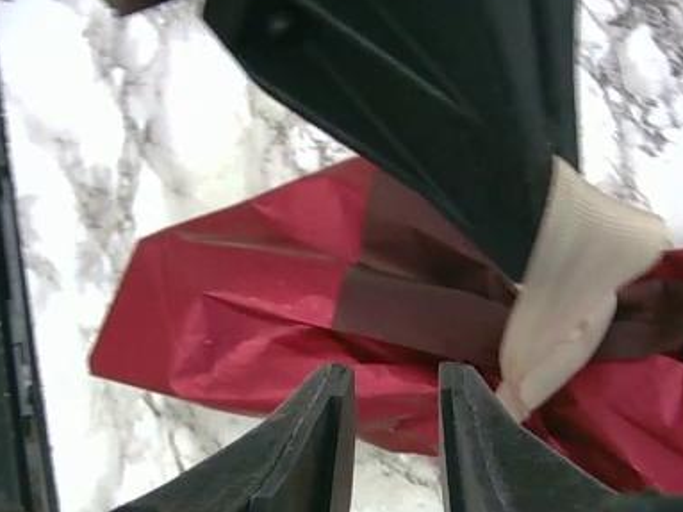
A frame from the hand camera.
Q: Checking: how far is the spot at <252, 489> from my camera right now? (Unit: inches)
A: About 3.2 in
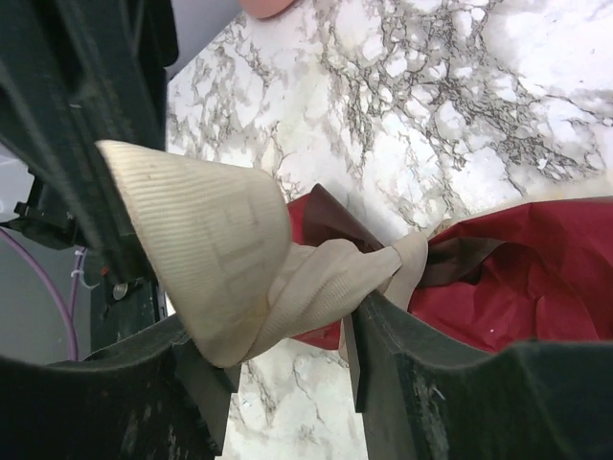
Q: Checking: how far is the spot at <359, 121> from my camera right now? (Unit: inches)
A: About 14.7 in
